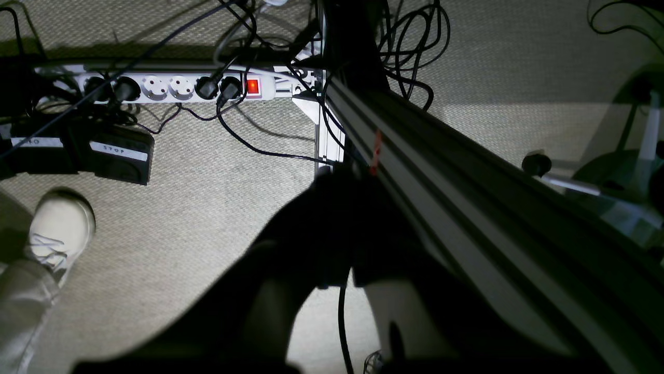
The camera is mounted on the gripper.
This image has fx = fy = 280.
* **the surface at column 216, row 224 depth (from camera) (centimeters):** 77.7
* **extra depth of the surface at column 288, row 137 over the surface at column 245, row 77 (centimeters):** 14.7
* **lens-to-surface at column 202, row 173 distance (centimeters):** 69.6
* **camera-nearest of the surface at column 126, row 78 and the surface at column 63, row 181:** surface at column 126, row 78
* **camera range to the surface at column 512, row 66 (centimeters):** 71.7
